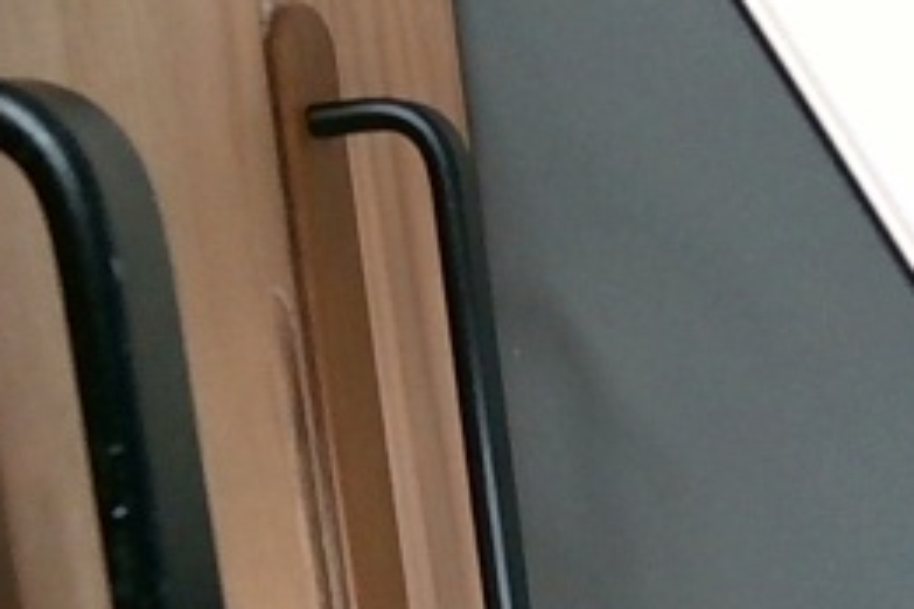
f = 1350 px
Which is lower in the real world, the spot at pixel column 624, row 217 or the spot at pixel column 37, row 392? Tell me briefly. The spot at pixel column 624, row 217 is lower.
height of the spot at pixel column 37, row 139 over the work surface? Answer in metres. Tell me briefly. Its height is 0.282 m.
